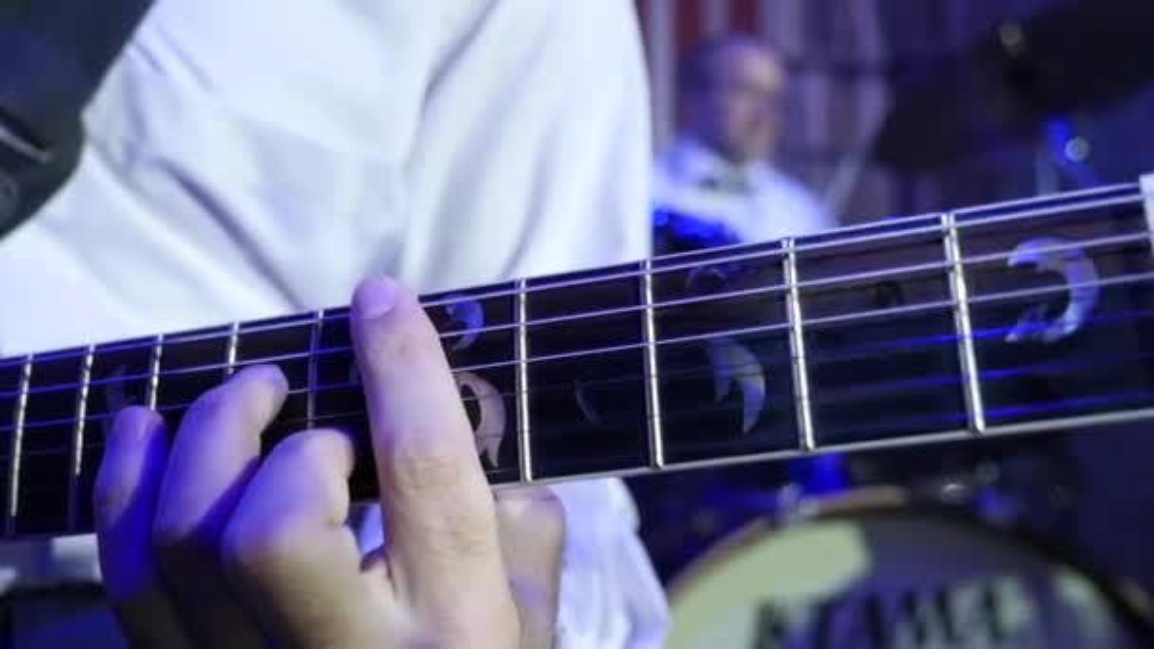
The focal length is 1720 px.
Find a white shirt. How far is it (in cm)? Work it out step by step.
Position in the image: (735, 194)
Opposite edges: (655, 169), (834, 224)
Span in the image = √((834 − 655)² + (224 − 169)²) = 187 px
True span ≈ 41.2 cm
Depth = focal length × true span ÷ span in the image = 1720 × 41.2 ÷ 187 = 379.0 cm
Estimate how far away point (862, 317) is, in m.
1.78
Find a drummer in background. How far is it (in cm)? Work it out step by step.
Position in the image: (733, 148)
Opposite edges: (718, 37), (746, 241)
Span in the image = √((746 − 718)² + (241 − 37)²) = 206 px
True span ≈ 46.9 cm
Depth = focal length × true span ÷ span in the image = 1720 × 46.9 ÷ 206 = 391.6 cm
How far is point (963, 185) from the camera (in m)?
4.08
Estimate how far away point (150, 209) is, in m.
2.02
